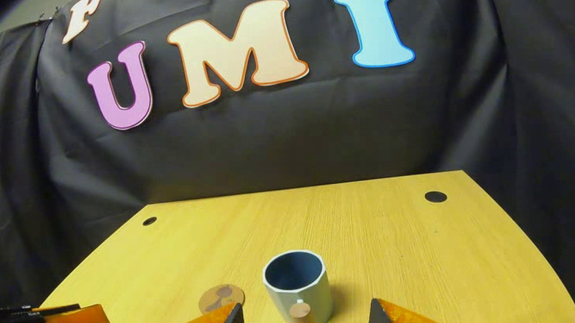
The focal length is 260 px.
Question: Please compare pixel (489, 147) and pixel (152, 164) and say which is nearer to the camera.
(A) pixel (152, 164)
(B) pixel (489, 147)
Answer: B

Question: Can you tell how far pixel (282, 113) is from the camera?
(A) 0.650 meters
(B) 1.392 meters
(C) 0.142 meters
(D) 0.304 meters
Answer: A

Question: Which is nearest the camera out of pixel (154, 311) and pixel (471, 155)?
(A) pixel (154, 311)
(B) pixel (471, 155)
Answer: A

